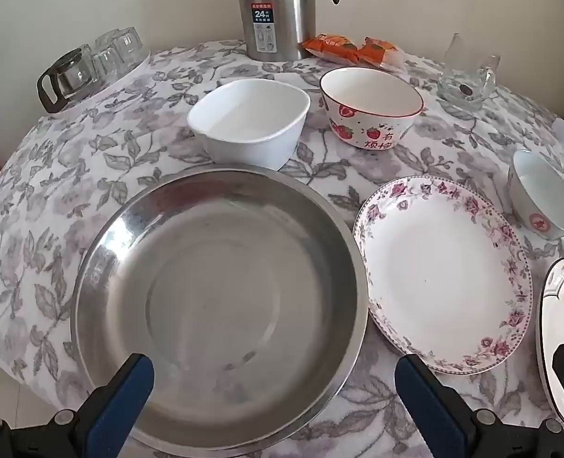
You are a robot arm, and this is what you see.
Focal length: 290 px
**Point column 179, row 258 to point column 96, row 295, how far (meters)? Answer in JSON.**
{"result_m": 0.083}

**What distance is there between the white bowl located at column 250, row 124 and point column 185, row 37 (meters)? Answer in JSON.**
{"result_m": 0.439}

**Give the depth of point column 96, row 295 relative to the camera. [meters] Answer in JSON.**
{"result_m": 0.205}

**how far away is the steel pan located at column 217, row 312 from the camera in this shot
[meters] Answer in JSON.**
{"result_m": 0.212}

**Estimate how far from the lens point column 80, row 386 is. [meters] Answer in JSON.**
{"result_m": 0.176}

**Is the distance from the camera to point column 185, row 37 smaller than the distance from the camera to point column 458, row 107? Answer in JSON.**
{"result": false}

